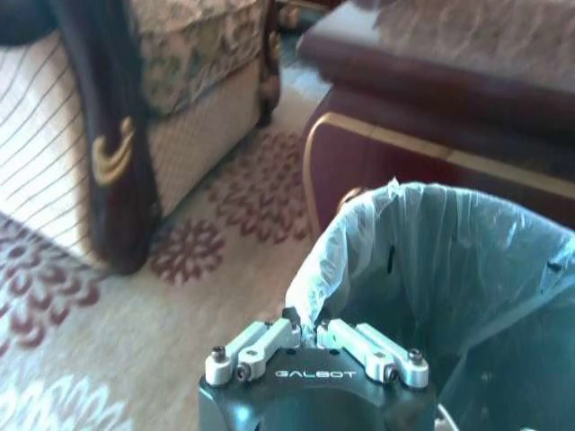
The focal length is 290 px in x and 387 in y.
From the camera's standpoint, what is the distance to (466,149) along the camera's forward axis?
0.48 meters

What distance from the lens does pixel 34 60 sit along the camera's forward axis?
0.53m

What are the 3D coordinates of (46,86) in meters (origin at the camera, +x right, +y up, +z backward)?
(-0.459, 0.184, -0.550)

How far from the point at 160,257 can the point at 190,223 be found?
0.12 meters

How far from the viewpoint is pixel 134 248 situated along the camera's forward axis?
31.62 inches

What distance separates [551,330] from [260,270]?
66.1cm

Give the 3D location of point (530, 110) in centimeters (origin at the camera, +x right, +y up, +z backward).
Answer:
(31.5, 10.4, -38.1)

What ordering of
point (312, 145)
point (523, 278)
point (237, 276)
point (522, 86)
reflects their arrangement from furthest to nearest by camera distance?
point (237, 276), point (312, 145), point (522, 86), point (523, 278)

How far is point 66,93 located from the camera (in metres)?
0.55

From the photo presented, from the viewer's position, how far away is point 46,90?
0.55 m

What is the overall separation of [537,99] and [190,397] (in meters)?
0.70

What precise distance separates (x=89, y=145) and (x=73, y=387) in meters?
0.38

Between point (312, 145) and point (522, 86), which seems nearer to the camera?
point (522, 86)

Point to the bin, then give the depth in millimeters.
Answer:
[449,286], 284 millimeters

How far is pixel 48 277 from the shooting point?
2.520 feet

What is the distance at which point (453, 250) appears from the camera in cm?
27.4

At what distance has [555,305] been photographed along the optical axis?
238 mm

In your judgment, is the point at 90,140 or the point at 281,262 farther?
the point at 281,262
